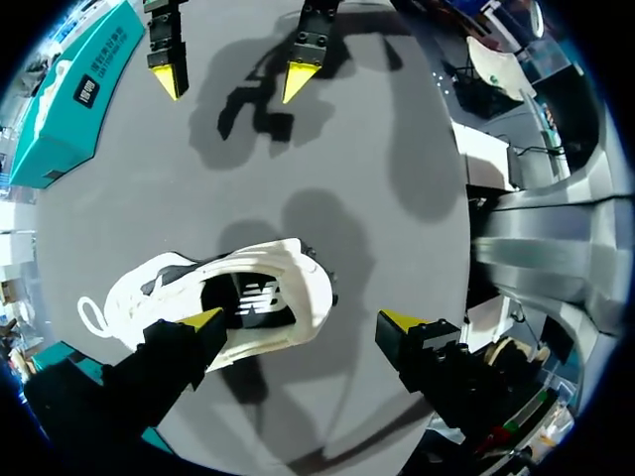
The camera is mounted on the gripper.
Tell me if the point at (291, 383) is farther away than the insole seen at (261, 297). Yep
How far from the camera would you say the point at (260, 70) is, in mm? 220mm
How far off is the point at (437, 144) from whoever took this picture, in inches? 9.8in
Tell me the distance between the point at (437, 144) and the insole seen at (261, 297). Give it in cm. 31.1cm
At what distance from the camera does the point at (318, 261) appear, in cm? 23.6cm
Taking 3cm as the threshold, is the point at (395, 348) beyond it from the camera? Yep
